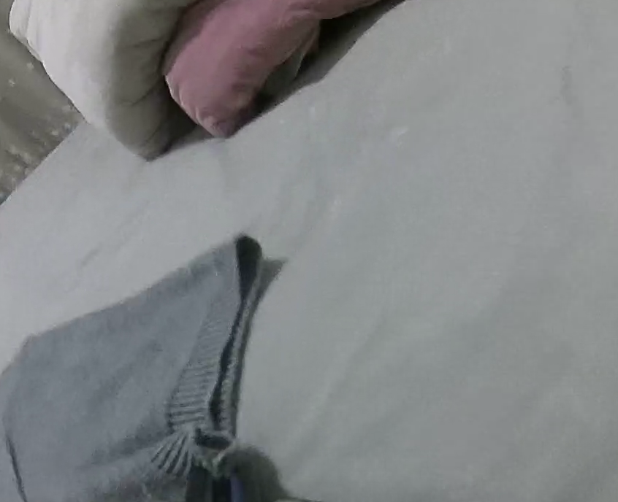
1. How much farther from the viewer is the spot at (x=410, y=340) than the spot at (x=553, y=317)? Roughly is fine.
22 mm
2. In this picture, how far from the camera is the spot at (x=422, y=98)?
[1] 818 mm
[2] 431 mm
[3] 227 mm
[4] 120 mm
[3]
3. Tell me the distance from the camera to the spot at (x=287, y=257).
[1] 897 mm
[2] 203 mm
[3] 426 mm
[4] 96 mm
[2]
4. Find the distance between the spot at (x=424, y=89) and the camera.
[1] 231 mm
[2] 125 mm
[1]
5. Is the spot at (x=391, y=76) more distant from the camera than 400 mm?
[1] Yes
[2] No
[2]
